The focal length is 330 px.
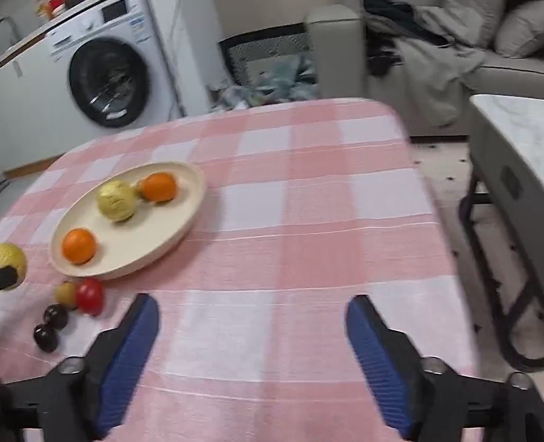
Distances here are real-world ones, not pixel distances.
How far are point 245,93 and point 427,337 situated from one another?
1.57 m

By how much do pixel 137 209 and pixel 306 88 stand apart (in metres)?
1.50

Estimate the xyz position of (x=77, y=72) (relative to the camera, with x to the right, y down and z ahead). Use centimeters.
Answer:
(-95.4, -73.7, 126.9)

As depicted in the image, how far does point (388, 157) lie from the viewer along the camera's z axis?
1.183 ft

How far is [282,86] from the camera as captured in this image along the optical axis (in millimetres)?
1646

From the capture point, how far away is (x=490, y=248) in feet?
2.47

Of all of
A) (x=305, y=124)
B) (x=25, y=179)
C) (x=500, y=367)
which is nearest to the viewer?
(x=305, y=124)

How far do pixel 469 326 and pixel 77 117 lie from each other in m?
1.94

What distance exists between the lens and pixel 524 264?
46.6 cm

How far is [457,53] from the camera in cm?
93.1

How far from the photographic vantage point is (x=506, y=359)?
515 mm

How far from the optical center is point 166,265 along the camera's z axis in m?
0.29

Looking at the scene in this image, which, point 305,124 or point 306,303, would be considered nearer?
point 306,303

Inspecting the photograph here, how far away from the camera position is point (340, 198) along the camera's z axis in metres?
0.32

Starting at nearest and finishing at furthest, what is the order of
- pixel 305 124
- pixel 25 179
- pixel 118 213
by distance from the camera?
pixel 118 213
pixel 305 124
pixel 25 179

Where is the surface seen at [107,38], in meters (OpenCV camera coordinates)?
(-0.734, -0.832, 1.160)

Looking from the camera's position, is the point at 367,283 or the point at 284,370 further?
the point at 367,283

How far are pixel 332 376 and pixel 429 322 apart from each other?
76 millimetres

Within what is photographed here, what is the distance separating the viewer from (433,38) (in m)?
0.95

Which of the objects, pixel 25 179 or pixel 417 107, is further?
pixel 25 179

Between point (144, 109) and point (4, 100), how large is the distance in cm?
117.7

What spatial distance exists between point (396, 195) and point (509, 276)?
64.1 cm

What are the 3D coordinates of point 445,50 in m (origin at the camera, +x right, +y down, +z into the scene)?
(0.635, -0.610, 0.931)
